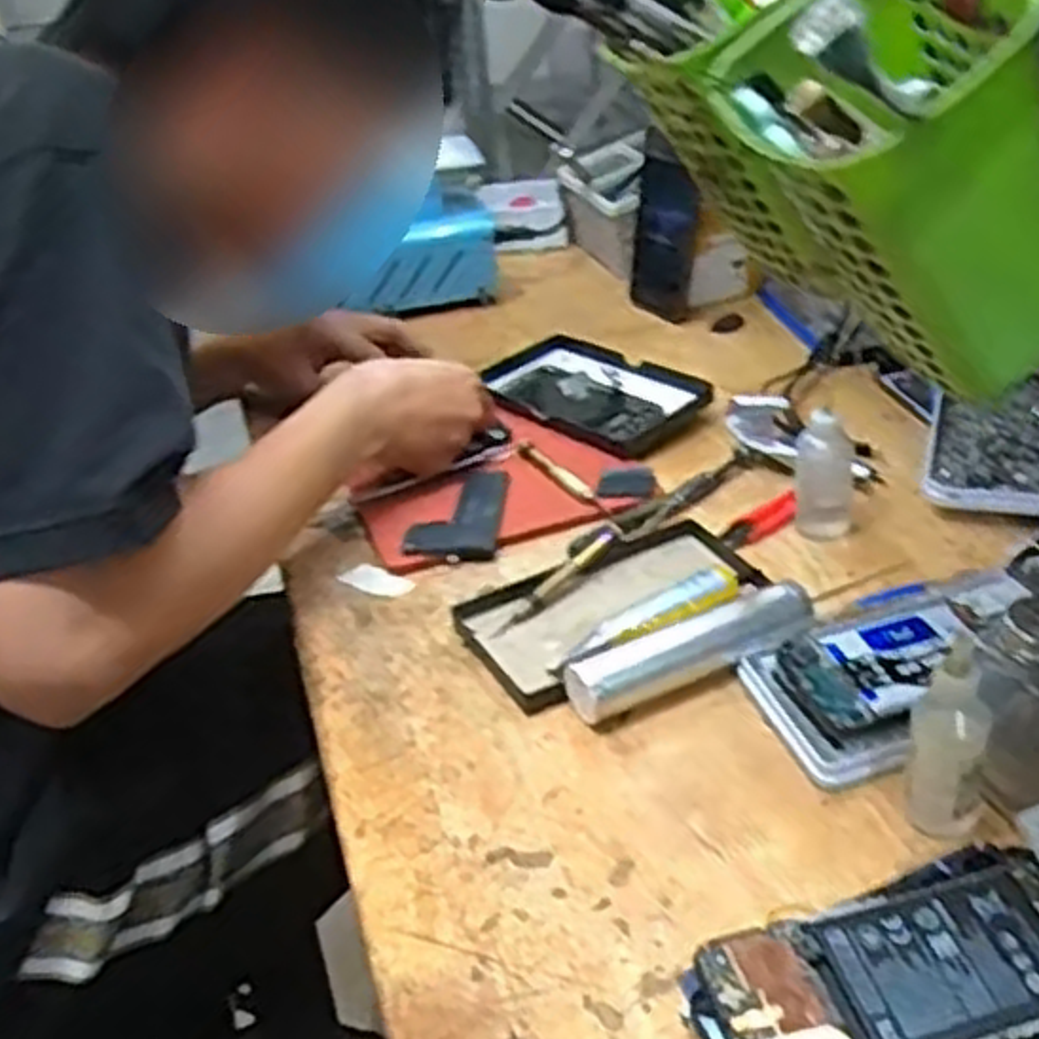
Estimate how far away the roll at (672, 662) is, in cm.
65.2
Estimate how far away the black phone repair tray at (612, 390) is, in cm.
94.6
